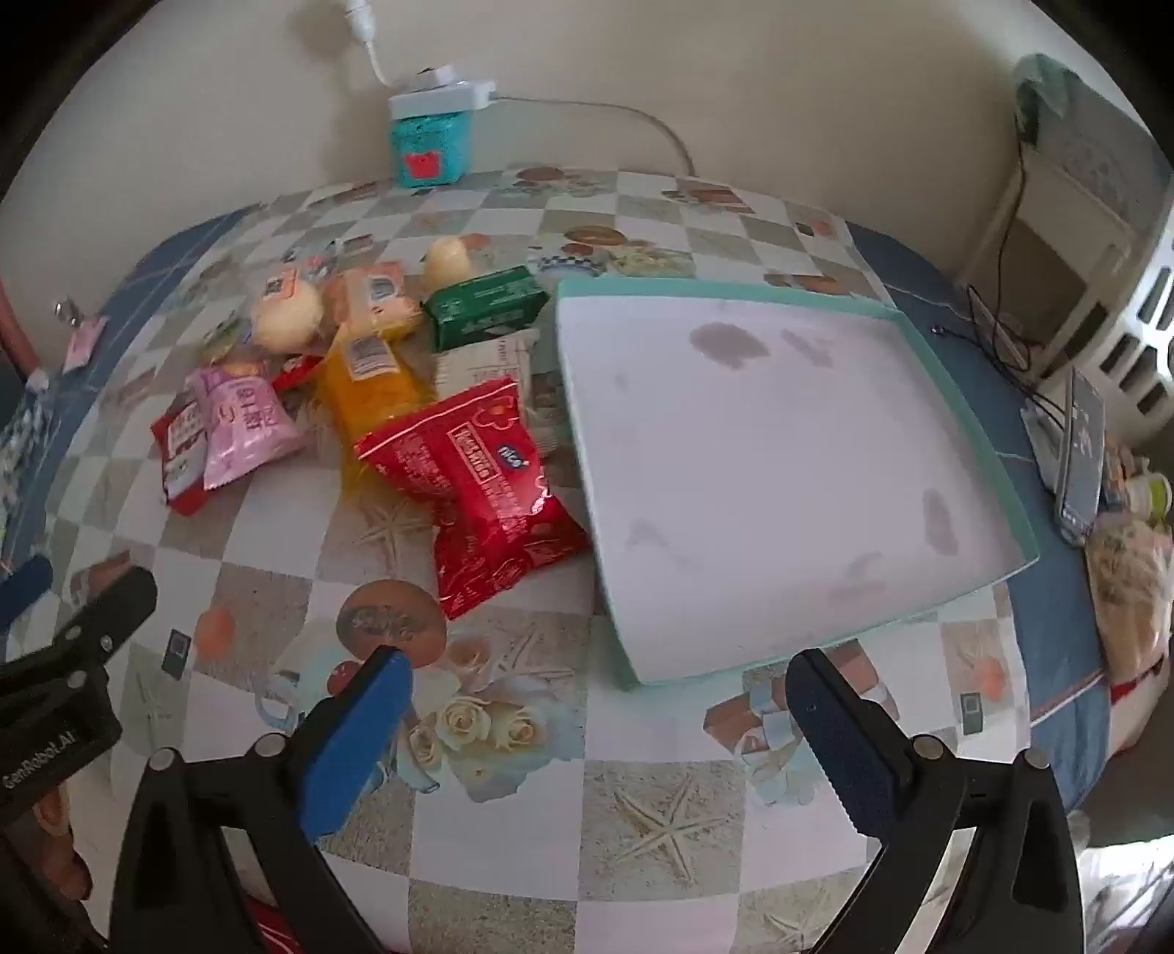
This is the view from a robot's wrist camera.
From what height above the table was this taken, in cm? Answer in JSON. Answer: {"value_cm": 18.5}
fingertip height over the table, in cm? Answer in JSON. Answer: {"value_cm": 5.4}
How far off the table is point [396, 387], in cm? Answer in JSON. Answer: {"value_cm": 3.8}
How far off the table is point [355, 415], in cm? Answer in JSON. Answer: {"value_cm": 4.0}
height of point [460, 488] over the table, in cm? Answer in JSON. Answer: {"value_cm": 4.1}
